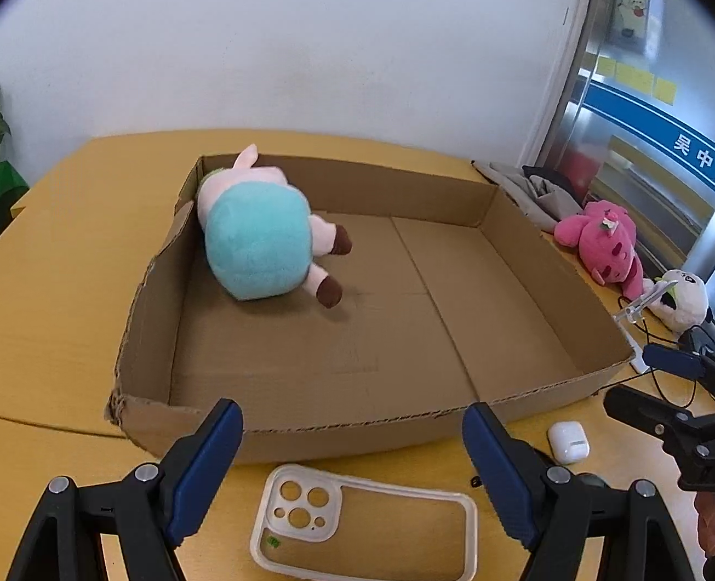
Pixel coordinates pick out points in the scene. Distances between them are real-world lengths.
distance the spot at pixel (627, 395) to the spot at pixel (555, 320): 10.7 inches
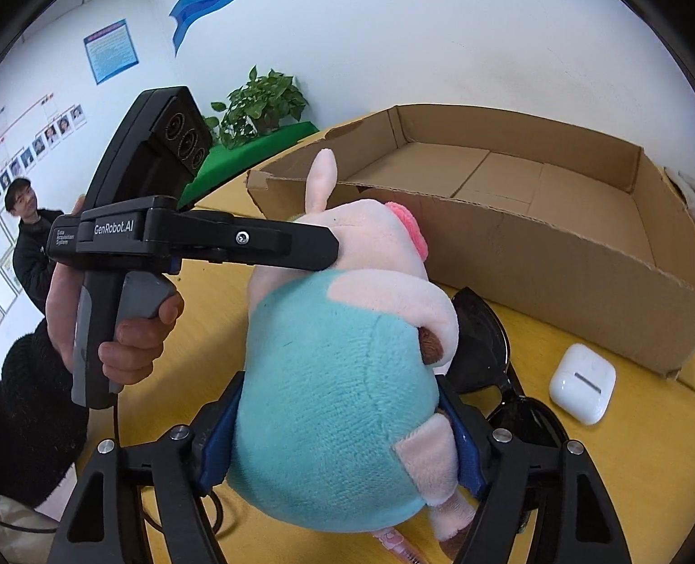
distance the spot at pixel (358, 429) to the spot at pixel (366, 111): 45.8 inches
